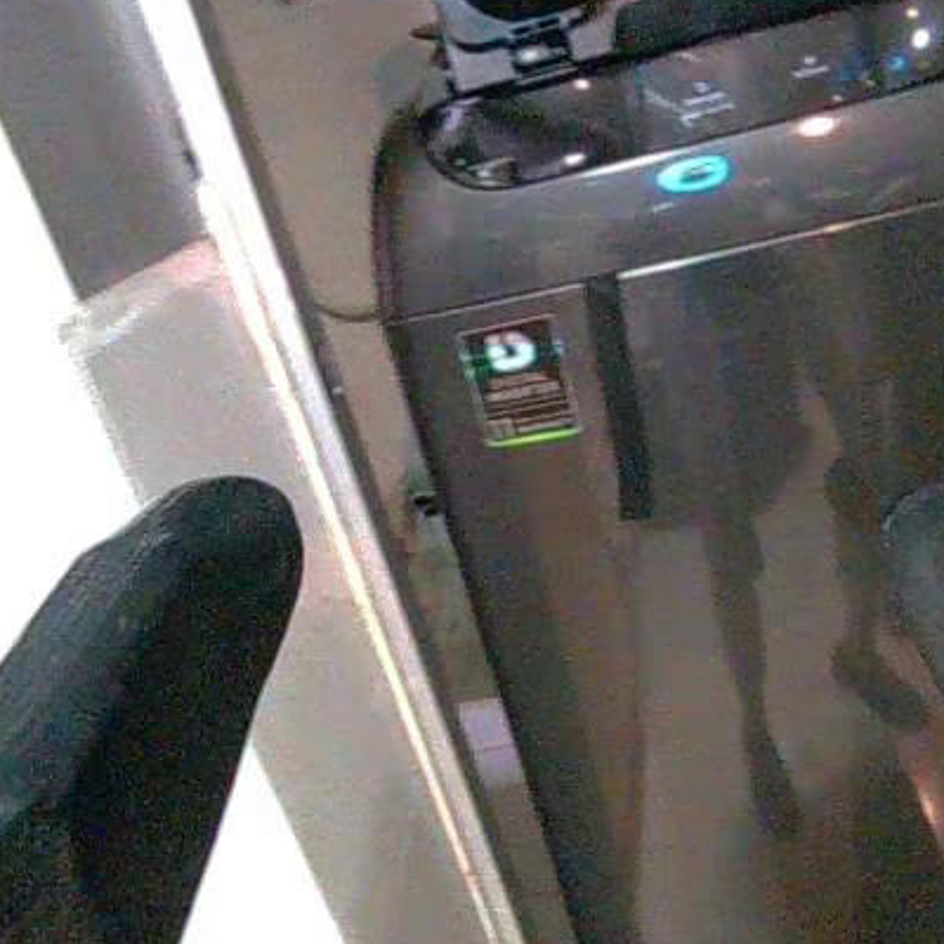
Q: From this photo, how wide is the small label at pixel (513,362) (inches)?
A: 1.6 in.
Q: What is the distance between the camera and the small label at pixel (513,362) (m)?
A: 0.425 m.
